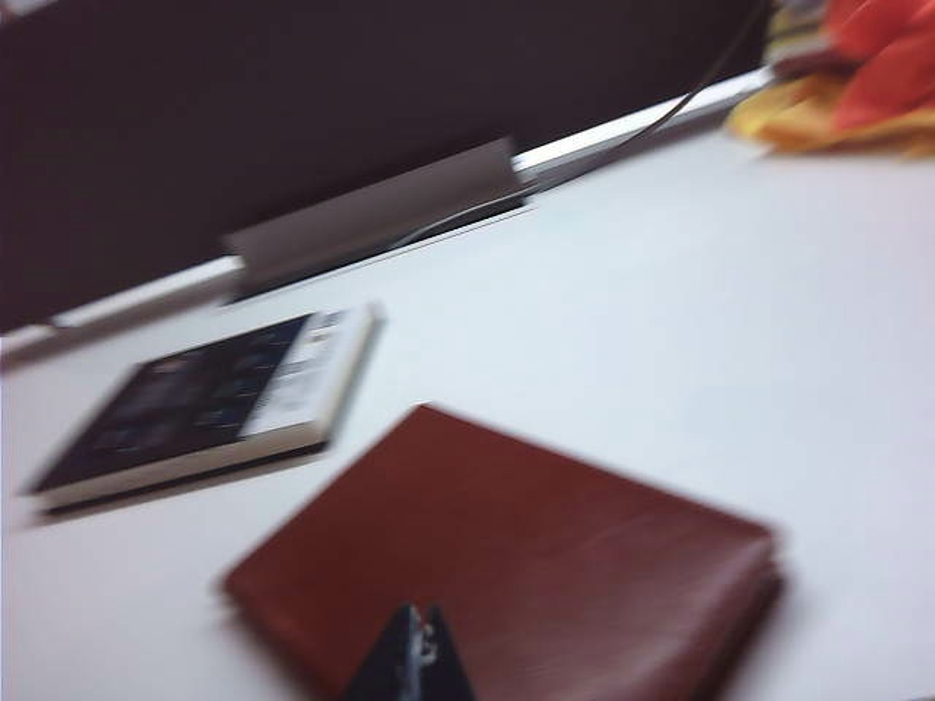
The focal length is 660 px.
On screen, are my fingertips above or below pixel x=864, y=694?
The fingertips appear above pixel x=864, y=694 in the picture.
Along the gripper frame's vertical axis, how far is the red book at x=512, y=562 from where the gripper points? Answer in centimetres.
It's 13.2 centimetres down.
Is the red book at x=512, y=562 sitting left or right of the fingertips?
Right.
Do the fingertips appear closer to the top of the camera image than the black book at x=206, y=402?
No.
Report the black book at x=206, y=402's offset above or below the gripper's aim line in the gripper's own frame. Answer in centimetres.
It's 21.5 centimetres down.
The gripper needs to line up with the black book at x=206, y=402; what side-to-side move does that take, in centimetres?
Approximately 20.1 centimetres to the left.
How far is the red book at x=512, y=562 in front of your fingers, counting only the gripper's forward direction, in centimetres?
12.1 centimetres in the pointing direction.
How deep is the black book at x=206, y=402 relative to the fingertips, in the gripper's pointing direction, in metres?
0.340 metres forward.
